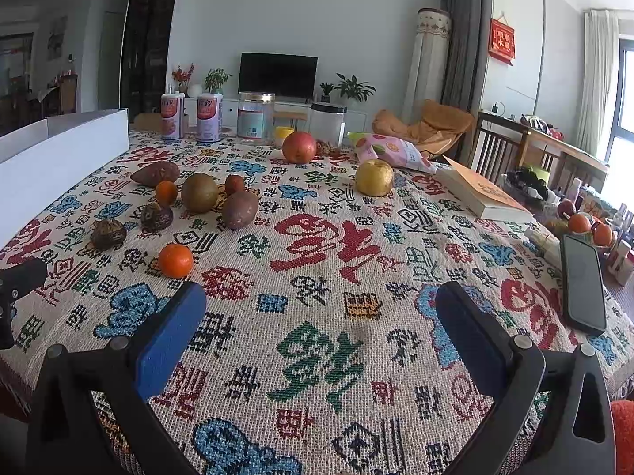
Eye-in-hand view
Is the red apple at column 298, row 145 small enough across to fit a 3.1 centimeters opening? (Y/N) N
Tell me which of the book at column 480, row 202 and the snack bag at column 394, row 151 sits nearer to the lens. The book is nearer.
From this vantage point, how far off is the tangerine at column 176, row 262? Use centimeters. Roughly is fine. About 21 centimeters from the camera.
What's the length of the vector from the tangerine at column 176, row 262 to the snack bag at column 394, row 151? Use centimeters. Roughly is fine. It's about 51 centimeters.
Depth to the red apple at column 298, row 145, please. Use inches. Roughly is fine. It's roughly 20 inches from the lens.
